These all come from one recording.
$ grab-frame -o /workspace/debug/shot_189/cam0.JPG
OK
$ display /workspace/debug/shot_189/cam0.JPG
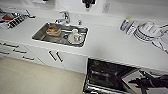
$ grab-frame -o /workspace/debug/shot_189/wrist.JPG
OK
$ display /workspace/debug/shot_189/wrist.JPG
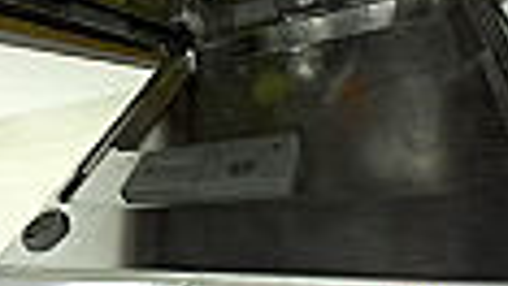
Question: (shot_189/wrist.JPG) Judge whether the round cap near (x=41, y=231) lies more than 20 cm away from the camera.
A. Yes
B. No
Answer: A. Yes

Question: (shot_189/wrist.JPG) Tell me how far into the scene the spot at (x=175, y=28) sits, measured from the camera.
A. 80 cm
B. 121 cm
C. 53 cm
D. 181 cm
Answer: A. 80 cm

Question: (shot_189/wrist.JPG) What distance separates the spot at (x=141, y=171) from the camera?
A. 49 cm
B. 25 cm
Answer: A. 49 cm

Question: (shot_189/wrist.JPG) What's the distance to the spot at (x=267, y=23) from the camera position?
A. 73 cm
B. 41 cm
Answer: A. 73 cm

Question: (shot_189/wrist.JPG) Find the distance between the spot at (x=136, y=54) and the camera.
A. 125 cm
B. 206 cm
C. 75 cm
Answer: C. 75 cm

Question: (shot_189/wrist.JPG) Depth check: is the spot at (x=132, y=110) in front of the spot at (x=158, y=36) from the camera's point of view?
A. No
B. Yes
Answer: B. Yes

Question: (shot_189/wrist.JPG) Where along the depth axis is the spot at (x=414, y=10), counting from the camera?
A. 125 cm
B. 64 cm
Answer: B. 64 cm

